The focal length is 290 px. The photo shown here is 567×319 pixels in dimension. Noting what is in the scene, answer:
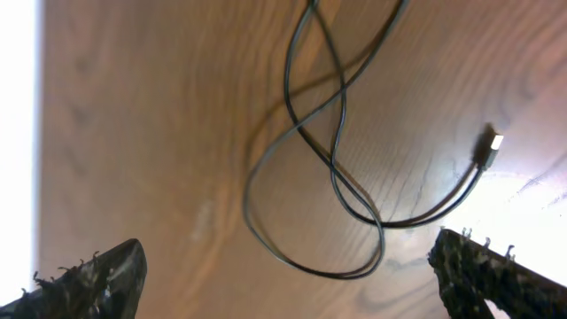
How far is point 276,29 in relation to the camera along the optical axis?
291mm

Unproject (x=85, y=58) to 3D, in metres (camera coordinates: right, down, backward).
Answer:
(-0.266, -0.135, -0.387)

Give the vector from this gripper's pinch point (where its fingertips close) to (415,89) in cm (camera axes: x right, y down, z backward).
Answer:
(12.6, -9.9, -17.3)

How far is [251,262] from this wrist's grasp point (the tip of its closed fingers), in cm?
34.3

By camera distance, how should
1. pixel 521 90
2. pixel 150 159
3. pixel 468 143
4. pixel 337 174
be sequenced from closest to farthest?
pixel 521 90 < pixel 468 143 < pixel 337 174 < pixel 150 159

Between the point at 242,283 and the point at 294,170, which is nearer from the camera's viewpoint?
the point at 294,170

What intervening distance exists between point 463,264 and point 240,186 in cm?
31.6

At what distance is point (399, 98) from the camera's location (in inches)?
10.81

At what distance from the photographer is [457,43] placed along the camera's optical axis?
244 millimetres

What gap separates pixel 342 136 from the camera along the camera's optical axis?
12.07 inches

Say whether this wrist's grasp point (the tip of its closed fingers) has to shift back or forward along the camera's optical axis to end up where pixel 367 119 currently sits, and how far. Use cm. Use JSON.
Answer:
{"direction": "forward", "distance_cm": 19.7}

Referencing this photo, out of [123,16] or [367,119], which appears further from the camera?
[123,16]

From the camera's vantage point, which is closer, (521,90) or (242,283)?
(521,90)

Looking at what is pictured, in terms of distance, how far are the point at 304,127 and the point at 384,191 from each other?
0.368ft

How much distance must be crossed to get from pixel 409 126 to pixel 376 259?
6.51 inches

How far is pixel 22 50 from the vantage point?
37.0cm

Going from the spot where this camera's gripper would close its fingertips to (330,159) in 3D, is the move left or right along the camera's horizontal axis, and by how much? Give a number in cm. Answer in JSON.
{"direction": "right", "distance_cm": 5.6}

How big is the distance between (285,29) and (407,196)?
8.44 inches

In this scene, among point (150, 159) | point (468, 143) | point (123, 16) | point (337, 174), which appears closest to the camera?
point (468, 143)

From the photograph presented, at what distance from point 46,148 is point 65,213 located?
130 millimetres

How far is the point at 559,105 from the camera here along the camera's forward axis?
9.28 inches

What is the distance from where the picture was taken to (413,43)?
0.255m

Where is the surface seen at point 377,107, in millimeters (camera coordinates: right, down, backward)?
(96, -50, -284)

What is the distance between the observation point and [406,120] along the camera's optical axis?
279 millimetres

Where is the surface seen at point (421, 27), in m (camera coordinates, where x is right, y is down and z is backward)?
(0.123, -0.114, -0.249)

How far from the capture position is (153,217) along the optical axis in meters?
0.452

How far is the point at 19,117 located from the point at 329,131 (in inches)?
17.10
